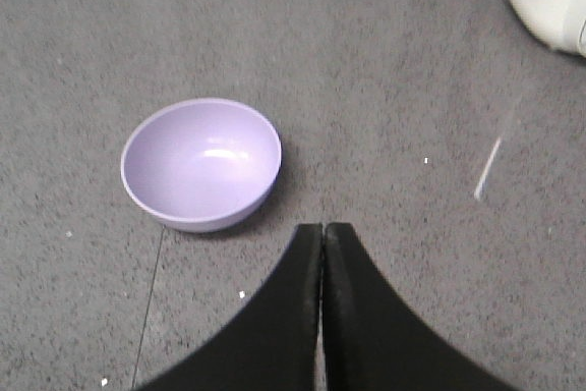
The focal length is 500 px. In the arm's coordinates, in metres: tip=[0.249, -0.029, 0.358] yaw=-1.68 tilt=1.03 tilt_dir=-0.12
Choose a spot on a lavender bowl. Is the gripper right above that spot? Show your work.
Lavender bowl: at (199, 165)
Where the gripper would land: below the picture
Error right in the picture ≈ -0.105 m
Error up in the picture ≈ 0.220 m
Picture right, in the arm's axes = (cos(yaw), sin(yaw)) = (cos(-1.68), sin(-1.68)) = (-0.109, -0.994)
Picture up, in the arm's axes = (-sin(yaw), cos(yaw)) = (0.994, -0.109)
Move = error right · picture right + error up · picture up = -0.105 · (-0.109, -0.994) + 0.220 · (0.994, -0.109) = (0.230, 0.080) m
New position = tip + move = (0.249, -0.029) + (0.230, 0.080) = (0.479, 0.051) m
Length of the move = √(0.230² + 0.080²) = 0.244 m
Lined up (within 0.02 m)? 0.244 ≥ 0.02, so no
